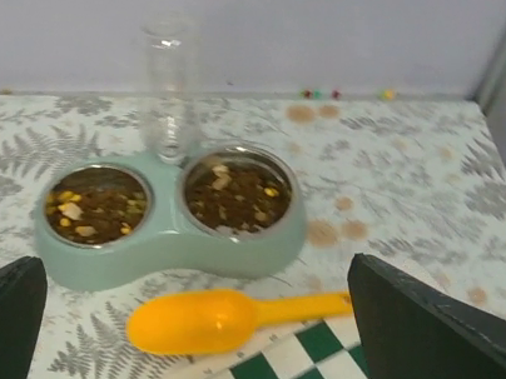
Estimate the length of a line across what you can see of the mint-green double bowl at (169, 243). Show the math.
Real size ≈ 28.6 cm
Opposite edges: (35, 226), (303, 205)
Size in pixels = √((303 − 35)² + (226 − 205)²) = 269 px
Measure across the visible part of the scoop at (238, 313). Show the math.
Real size ≈ 5.0 cm
Opposite edges: (237, 291), (241, 344)
Size in pixels = √((241 − 237)² + (344 − 291)²) = 53 px
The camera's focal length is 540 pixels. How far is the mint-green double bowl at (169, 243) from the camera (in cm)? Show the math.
Distance = focal length × real size ÷ size in pixels = 540 × 28.6 ÷ 269 = 57.4 cm
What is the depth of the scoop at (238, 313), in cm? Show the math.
Distance = focal length × real size ÷ size in pixels = 540 × 5.0 ÷ 53 = 50.9 cm
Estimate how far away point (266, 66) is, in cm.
76.3
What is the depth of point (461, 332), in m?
0.090
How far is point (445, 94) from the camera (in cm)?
78.1
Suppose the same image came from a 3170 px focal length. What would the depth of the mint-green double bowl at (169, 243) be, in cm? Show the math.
Distance = focal length × real size ÷ size in pixels = 3170 × 28.6 ÷ 269 = 337.0 cm
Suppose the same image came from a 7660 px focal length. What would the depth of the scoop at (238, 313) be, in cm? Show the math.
Distance = focal length × real size ÷ size in pixels = 7660 × 5.0 ÷ 53 = 722.6 cm
